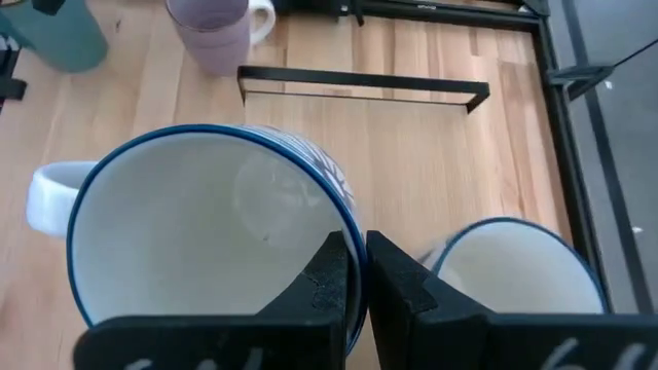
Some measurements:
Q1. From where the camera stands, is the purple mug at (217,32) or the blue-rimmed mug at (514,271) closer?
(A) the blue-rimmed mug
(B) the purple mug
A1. A

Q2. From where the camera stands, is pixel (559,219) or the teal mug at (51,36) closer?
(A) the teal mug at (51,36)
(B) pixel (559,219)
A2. A

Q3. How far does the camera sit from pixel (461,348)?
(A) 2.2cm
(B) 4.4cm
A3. B

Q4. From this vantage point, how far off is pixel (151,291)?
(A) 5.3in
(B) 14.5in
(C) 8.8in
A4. A

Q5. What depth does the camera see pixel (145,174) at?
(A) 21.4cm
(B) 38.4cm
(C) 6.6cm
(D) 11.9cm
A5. D

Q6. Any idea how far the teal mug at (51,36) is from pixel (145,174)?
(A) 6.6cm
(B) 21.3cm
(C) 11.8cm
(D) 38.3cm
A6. D

